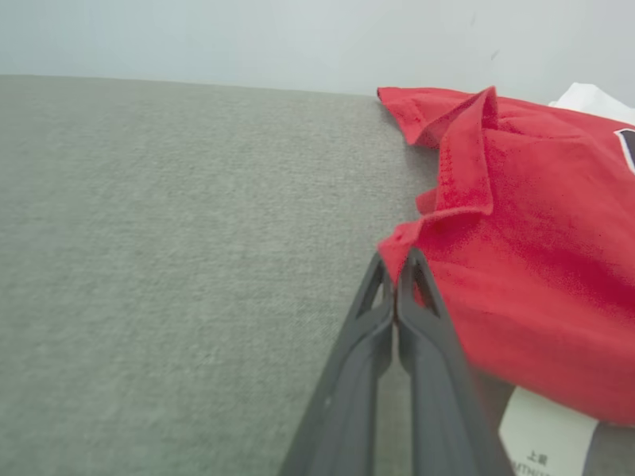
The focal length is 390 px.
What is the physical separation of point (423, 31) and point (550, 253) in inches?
13.49

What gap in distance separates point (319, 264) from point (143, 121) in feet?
0.52

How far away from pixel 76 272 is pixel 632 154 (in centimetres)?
27.3

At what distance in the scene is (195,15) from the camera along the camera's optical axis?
40.1 cm

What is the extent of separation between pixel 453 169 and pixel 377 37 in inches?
11.67

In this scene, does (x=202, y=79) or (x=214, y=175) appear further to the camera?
(x=202, y=79)

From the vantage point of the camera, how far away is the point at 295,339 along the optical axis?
13.2 centimetres

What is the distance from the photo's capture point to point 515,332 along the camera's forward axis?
0.12 m

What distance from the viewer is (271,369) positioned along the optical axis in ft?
0.41

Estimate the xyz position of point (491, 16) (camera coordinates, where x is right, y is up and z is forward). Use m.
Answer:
(0.182, 0.236, 0.384)

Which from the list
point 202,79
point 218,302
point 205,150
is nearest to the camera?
point 218,302

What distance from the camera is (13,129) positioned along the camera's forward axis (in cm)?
24.0

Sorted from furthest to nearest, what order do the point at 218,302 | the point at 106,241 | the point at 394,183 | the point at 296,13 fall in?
1. the point at 296,13
2. the point at 394,183
3. the point at 106,241
4. the point at 218,302

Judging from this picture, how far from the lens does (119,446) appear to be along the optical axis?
4.42 inches

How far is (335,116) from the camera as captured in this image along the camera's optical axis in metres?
0.26

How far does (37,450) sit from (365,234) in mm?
126

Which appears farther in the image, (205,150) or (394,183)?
(205,150)

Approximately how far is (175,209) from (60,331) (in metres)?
0.06

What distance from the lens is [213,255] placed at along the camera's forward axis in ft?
0.52

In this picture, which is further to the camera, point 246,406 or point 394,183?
point 394,183

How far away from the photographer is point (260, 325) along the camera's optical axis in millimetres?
136

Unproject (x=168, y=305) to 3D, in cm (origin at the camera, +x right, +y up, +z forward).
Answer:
(-5.1, -2.4, 14.3)

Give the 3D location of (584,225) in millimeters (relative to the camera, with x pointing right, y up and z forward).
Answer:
(105, 5, 137)
